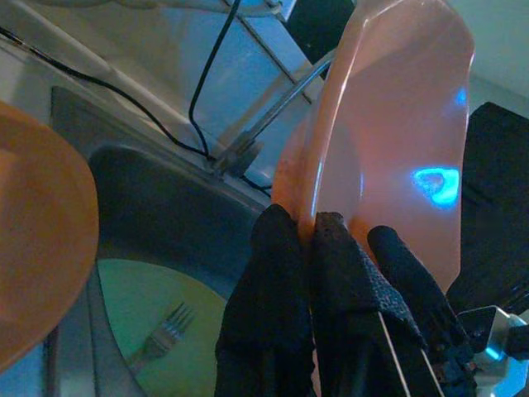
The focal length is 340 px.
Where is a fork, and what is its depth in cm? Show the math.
Pixel: (166, 332)
Edges: (152, 331), (170, 349)
Apparent size = √((170 − 152)² + (349 − 331)²) = 25 px
Actual size ≈ 2.7 cm
Depth = focal length × actual size / apparent size = 340 × 2.7 / 25 = 36.7 cm
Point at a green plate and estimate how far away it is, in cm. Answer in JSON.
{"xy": [194, 351], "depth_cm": 37.6}
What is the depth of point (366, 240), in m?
0.214
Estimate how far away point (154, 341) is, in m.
0.358
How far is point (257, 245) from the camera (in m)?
0.077
